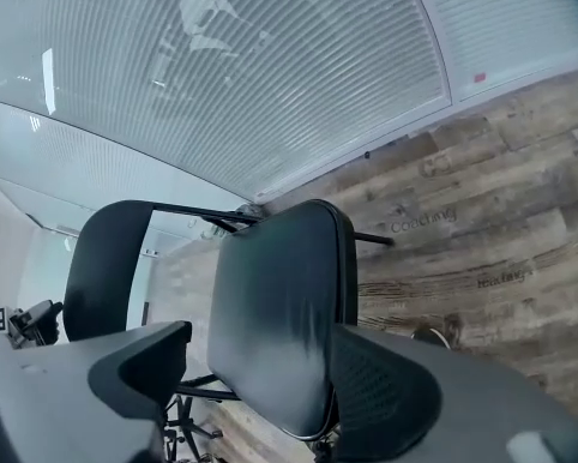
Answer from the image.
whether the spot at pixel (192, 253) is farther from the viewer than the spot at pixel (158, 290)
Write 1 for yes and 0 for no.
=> 0
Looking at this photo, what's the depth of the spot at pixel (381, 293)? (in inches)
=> Maybe 22.4 in.
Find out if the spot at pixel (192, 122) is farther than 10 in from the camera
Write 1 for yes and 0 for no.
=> 1
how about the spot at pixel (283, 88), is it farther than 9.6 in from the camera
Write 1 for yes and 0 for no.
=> 1
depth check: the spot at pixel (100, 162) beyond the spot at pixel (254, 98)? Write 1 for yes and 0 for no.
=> 1
